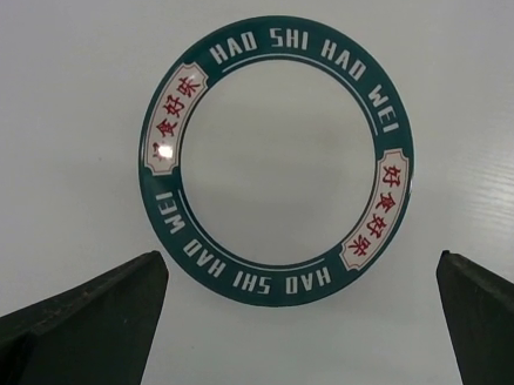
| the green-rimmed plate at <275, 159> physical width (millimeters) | 181 |
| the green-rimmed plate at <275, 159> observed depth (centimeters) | 30 |
